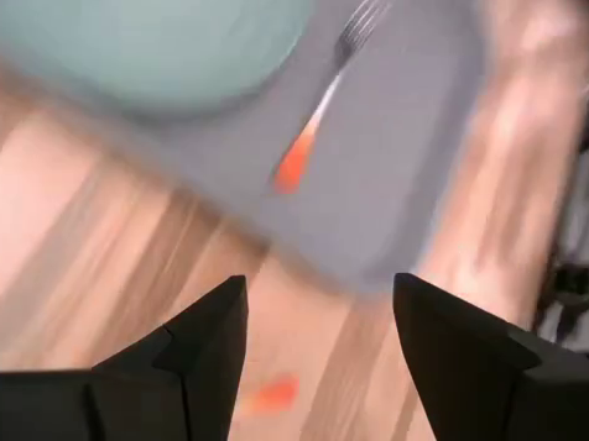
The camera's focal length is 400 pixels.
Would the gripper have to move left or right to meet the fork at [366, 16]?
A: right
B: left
A

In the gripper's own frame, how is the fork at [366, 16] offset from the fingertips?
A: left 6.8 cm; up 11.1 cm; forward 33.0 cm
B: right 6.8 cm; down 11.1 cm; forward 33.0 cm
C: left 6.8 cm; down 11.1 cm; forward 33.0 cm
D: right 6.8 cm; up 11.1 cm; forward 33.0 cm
D

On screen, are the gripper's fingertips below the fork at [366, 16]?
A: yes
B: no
A

